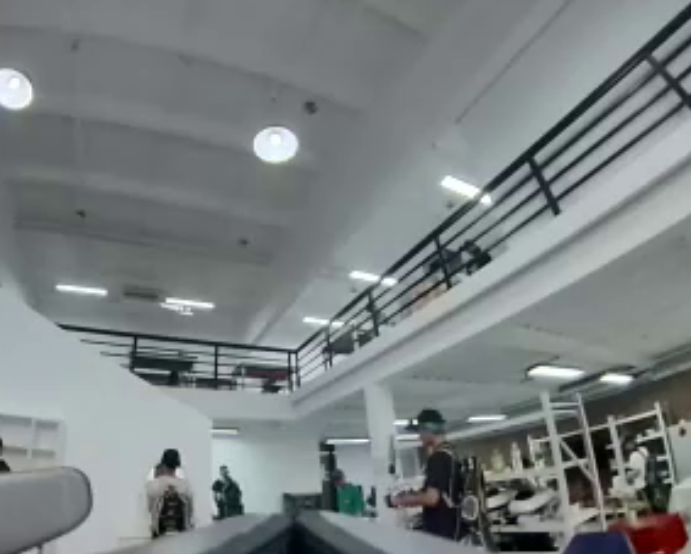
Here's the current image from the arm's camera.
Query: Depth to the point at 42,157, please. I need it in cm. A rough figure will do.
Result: roughly 456 cm
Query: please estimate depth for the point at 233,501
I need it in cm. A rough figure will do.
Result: roughly 474 cm
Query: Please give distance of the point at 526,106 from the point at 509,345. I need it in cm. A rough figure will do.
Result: roughly 267 cm
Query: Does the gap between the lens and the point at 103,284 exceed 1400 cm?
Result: no
